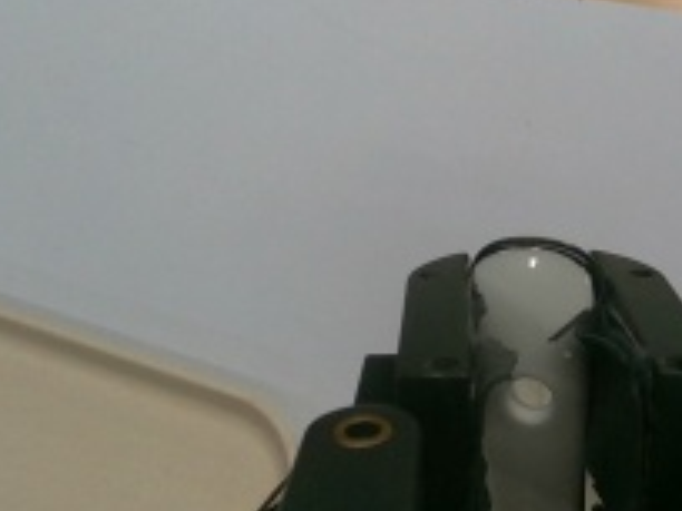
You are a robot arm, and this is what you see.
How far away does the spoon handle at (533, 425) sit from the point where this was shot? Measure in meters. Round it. ~0.09 m
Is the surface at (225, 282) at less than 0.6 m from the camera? Yes
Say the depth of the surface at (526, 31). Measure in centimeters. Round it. ~33 cm
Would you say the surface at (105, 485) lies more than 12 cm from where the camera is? Yes
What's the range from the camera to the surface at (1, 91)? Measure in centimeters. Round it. ~37 cm
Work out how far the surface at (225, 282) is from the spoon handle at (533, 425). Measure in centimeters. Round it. ~20 cm
